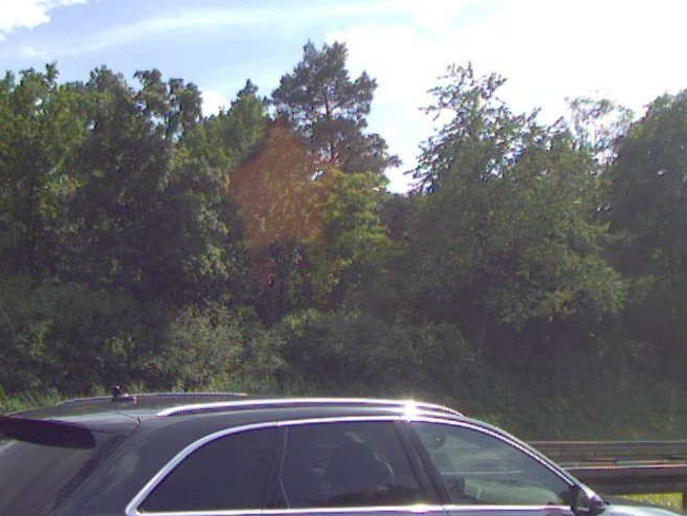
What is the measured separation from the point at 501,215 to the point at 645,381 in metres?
11.6

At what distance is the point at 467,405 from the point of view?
153 ft

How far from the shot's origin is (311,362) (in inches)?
1701

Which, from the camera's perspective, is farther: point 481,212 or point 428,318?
point 481,212

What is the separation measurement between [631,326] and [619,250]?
421 cm

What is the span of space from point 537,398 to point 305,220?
15926 mm

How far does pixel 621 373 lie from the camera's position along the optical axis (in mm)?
56639

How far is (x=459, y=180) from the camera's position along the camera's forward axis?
47.5 meters

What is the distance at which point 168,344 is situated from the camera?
38.8m

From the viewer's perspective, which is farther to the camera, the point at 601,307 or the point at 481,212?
the point at 601,307

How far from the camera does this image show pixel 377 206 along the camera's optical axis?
5369 cm

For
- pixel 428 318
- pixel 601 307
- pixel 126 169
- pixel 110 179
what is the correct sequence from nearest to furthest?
pixel 126 169, pixel 110 179, pixel 428 318, pixel 601 307

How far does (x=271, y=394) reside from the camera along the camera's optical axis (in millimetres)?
39409

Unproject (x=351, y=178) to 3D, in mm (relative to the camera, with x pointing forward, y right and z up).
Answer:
(49645, 179, 3437)

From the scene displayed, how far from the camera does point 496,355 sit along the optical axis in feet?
173

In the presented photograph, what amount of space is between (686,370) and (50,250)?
35.0 m

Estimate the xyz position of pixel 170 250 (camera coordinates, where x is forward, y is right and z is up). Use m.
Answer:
(39.64, -6.66, 0.30)

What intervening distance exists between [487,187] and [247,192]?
13928 mm

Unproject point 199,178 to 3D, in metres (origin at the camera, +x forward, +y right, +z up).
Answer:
(41.79, -5.81, 3.03)

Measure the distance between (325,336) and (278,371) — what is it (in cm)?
294

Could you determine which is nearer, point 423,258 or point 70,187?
point 70,187

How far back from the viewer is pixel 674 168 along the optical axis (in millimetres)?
59187

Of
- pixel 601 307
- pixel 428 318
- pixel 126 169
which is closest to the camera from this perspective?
pixel 126 169
